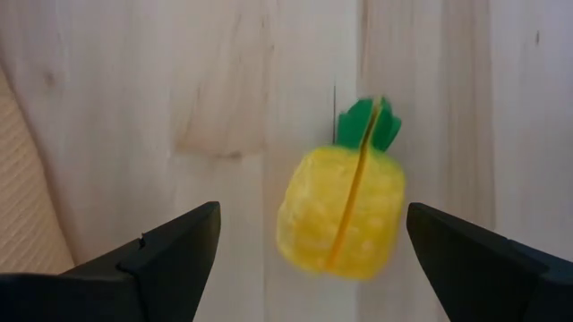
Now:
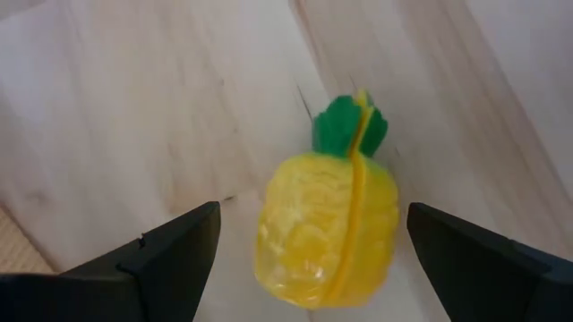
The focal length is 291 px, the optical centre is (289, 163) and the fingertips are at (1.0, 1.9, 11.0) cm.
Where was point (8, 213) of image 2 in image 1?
[9, 80]
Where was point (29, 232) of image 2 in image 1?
[27, 110]
